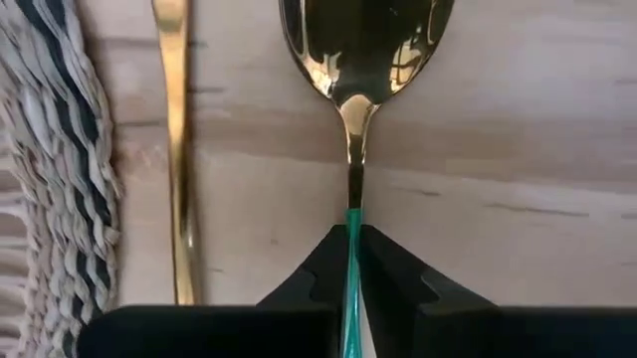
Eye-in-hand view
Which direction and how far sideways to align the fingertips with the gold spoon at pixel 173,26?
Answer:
left: 2 inches
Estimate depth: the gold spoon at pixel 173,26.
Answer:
about 4 inches
